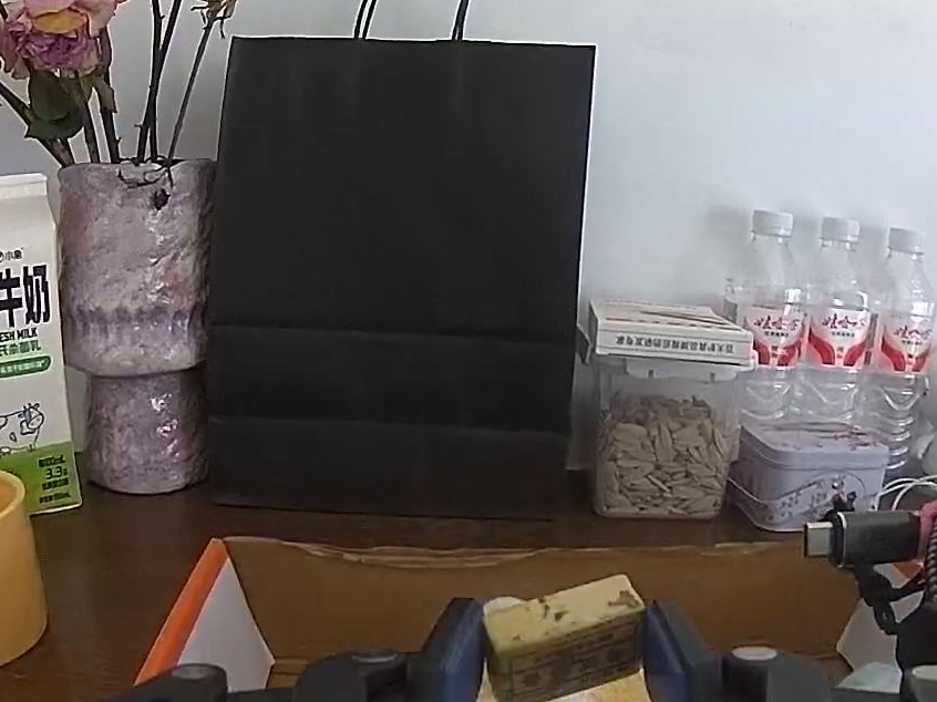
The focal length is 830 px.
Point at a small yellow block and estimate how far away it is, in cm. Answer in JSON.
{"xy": [567, 638], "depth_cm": 13.9}
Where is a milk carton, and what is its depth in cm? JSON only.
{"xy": [13, 342], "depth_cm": 46.0}
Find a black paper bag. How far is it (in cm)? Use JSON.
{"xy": [401, 276], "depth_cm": 53.7}
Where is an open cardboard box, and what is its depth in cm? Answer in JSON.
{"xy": [562, 564], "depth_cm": 37.3}
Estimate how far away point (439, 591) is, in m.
0.369
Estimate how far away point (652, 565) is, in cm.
38.1
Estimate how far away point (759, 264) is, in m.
0.655
